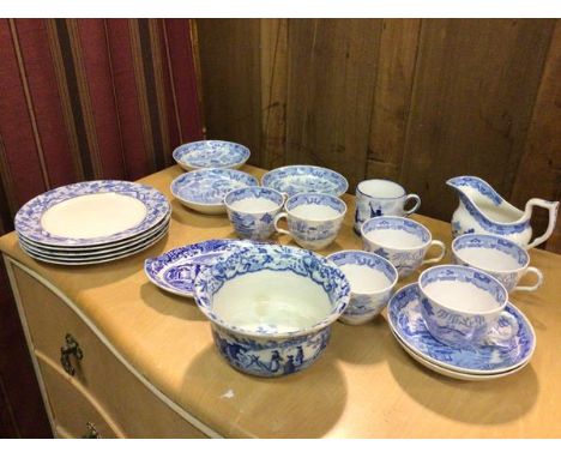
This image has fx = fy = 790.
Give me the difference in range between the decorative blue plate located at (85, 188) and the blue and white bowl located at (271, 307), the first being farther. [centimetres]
19.5 centimeters
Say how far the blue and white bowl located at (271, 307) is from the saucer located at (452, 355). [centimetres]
20.6 centimeters
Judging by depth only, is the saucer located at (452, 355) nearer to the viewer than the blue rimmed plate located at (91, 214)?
yes
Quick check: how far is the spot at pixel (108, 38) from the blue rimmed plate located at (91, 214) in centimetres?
27.6 centimeters
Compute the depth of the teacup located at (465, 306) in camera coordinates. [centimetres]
87.8 centimeters
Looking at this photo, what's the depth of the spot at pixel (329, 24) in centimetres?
111.8 centimeters
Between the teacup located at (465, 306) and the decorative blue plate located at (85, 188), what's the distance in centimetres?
54.0 centimeters
